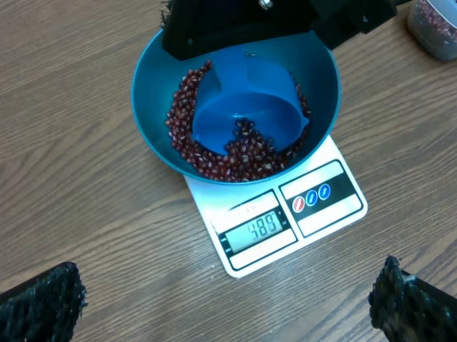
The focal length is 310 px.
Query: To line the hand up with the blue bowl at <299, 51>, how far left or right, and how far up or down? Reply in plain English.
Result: It needs 60 millimeters to the right and 47 millimeters up.
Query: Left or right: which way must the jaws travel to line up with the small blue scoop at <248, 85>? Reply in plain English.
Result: Should be right.
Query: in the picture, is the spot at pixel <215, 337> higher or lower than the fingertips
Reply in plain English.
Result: In the picture, the spot at pixel <215, 337> appears lower than the fingertips.
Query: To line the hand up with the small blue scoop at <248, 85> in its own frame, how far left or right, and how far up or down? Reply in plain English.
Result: To line the gripper up with the small blue scoop at <248, 85> in its own frame, it should move 11 millimeters to the right and 30 millimeters up.
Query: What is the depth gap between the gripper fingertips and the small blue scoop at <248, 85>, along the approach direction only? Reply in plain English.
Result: 153 millimeters.
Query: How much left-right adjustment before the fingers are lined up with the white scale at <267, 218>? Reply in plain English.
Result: Probably 32 millimeters to the right.
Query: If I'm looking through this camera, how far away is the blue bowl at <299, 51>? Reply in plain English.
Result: Around 282 millimeters.
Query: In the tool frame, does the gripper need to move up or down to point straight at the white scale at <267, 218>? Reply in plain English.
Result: To aim directly at the white scale at <267, 218>, the end effector must shift, in its own frame, down.
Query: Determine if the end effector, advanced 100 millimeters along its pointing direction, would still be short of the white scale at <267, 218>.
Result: Yep.
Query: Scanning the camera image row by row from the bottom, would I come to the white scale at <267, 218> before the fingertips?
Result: Nope.
